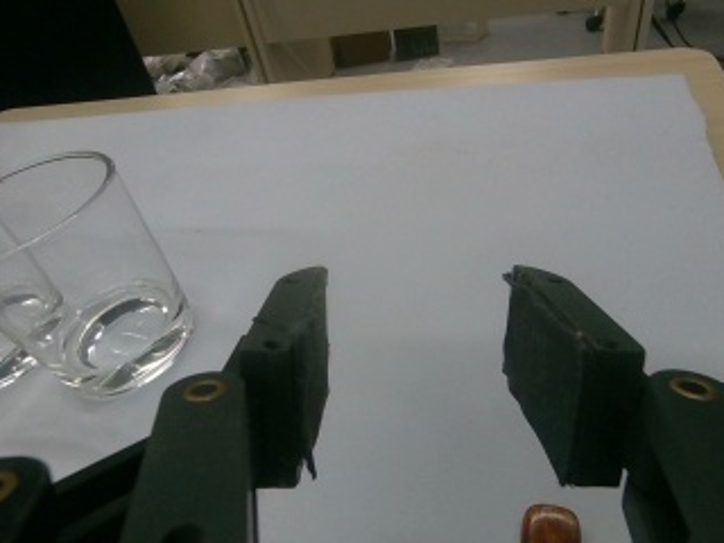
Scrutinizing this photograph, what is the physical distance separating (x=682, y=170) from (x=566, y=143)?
6.4cm

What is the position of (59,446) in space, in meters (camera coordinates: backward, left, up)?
(-0.205, 0.125, -0.073)

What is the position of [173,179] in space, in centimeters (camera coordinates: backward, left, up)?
(-35.5, 13.5, 6.6)

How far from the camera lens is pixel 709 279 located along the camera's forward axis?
0.20 metres

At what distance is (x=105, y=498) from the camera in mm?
64

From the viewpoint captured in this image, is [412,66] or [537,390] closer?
[537,390]

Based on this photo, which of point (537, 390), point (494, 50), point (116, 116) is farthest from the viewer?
point (494, 50)

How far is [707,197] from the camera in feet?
0.77

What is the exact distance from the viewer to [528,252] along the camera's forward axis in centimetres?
23.3

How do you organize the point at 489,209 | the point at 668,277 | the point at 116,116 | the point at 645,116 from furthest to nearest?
1. the point at 116,116
2. the point at 645,116
3. the point at 489,209
4. the point at 668,277

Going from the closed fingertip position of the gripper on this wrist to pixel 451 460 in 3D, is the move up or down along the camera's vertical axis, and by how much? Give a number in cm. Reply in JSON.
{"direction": "down", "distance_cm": 5.8}

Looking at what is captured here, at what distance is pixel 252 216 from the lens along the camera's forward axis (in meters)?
0.30

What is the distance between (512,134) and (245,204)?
0.17 metres

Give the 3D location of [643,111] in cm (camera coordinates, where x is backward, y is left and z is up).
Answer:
(-29.9, -17.5, 9.9)

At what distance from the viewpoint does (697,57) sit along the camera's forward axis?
1.245 feet

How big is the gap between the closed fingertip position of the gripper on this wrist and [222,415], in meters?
0.06

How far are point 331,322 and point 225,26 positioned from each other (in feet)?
5.80

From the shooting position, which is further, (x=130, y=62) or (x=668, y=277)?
(x=130, y=62)

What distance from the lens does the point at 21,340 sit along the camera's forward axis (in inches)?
7.43

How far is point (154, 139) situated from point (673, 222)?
38.2 centimetres

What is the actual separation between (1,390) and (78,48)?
1.50m

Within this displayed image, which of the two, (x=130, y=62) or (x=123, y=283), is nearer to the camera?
(x=123, y=283)

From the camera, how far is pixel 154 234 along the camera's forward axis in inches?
12.17

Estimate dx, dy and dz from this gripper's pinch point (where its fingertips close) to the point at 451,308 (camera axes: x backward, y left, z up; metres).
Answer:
(-0.105, -0.028, -0.010)

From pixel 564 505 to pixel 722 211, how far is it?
167 mm

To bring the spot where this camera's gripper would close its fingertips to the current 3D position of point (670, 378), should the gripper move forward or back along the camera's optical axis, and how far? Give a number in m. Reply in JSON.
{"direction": "back", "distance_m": 0.044}

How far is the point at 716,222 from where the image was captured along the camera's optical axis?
0.22 m
